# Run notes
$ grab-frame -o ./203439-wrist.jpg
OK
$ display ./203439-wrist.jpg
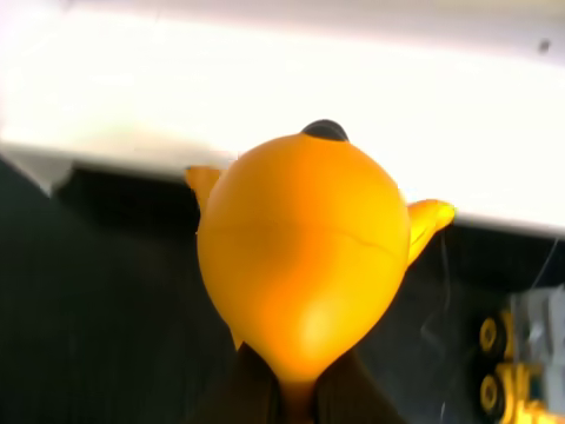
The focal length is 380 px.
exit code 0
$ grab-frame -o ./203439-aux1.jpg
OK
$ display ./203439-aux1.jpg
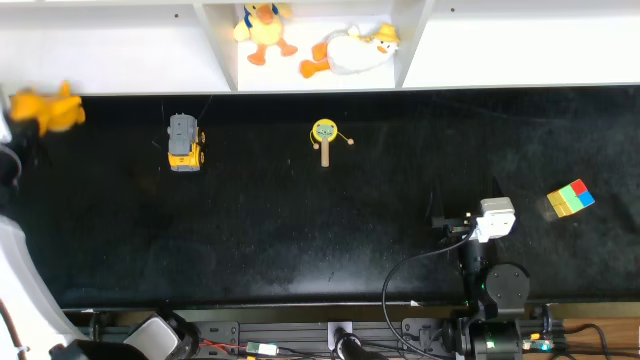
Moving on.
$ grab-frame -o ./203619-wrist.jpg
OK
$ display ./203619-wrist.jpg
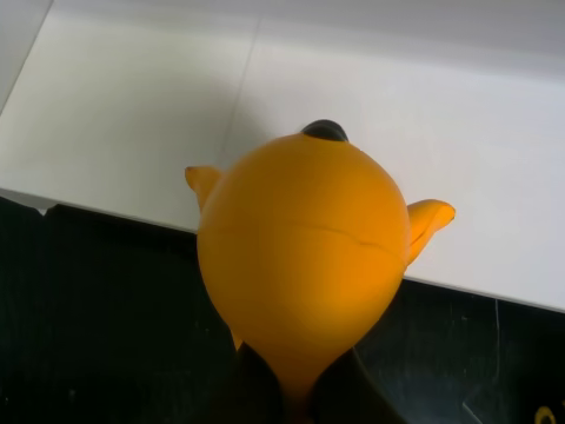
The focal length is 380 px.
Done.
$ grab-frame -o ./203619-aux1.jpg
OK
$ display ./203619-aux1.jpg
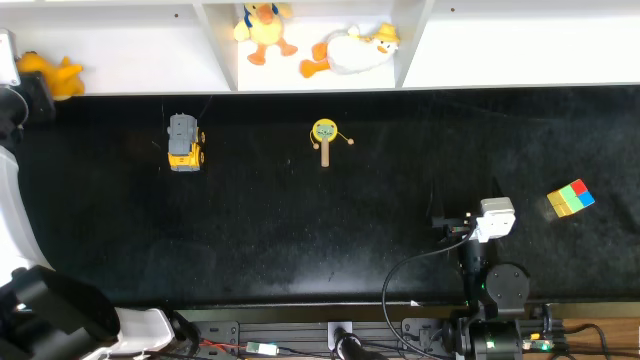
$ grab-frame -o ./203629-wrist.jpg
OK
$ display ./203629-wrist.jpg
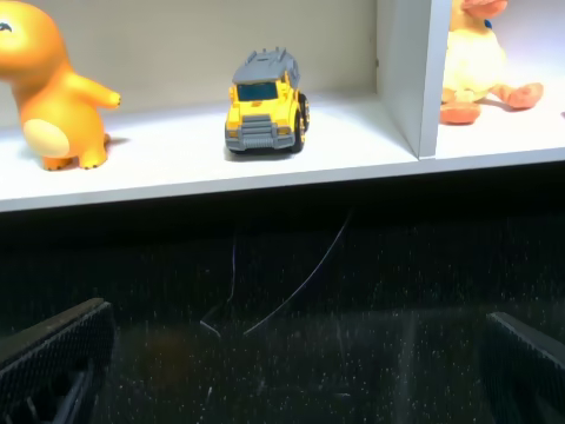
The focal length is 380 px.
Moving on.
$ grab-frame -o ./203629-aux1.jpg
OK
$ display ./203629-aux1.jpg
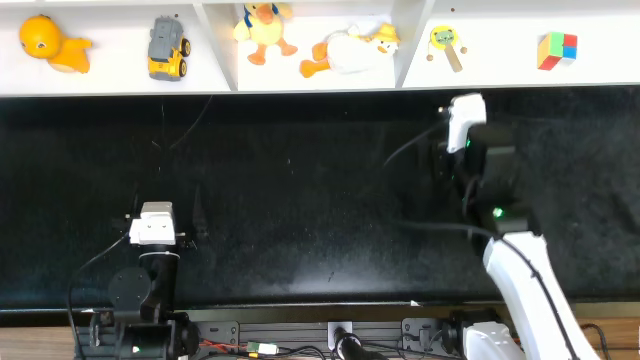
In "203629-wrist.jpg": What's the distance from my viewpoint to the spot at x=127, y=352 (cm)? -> approx. 28.1 cm
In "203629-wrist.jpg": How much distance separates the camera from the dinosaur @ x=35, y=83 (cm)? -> approx. 29.7 cm
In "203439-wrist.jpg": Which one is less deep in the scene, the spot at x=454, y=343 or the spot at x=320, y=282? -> the spot at x=320, y=282
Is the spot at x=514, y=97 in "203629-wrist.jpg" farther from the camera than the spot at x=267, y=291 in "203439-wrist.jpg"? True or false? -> true
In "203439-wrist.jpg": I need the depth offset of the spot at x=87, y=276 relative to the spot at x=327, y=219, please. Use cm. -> approx. 27.0 cm
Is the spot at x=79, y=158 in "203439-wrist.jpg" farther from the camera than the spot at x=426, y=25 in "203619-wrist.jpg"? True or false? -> true
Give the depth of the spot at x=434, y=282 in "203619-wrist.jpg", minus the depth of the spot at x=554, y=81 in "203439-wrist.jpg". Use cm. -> -9.9 cm
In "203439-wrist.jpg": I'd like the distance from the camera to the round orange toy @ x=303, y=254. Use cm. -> approx. 7.1 cm
